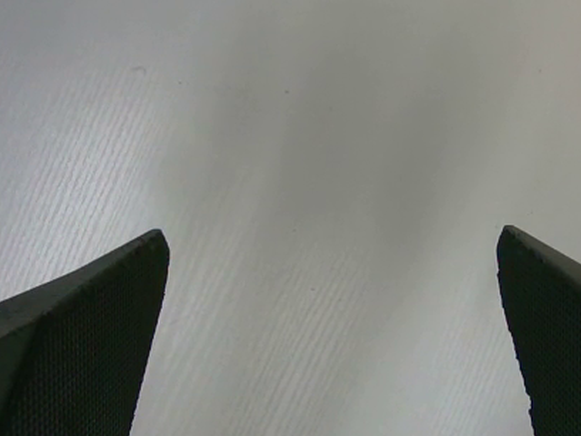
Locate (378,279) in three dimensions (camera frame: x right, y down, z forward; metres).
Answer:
(0.053, 0.037, 0.335)

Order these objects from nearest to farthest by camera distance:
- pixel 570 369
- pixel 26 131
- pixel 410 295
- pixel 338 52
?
1. pixel 570 369
2. pixel 26 131
3. pixel 338 52
4. pixel 410 295

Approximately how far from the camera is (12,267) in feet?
0.978

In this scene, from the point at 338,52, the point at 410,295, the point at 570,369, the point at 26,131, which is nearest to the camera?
the point at 570,369

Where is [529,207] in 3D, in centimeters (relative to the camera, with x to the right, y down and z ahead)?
(15.2, -0.7, 34.6)

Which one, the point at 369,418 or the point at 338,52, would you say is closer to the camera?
the point at 338,52

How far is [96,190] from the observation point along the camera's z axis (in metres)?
0.299

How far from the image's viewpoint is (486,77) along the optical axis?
328 mm

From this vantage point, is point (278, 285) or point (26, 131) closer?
point (26, 131)

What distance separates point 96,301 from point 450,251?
26.7cm

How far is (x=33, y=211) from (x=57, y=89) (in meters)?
0.064

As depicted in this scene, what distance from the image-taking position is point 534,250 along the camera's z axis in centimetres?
12.1

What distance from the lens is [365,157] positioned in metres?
0.322

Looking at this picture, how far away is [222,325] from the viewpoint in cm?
32.2

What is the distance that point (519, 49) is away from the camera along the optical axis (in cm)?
32.9

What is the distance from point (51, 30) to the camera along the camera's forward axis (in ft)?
0.930

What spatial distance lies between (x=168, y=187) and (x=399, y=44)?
0.505 feet

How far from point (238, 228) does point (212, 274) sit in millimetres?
29

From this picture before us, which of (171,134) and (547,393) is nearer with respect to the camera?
(547,393)

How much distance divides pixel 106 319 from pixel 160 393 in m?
0.224

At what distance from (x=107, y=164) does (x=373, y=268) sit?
0.160 m

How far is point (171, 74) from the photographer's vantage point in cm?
29.6

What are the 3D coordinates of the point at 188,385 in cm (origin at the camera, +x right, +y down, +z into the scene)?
(-5.6, 9.3, 32.4)
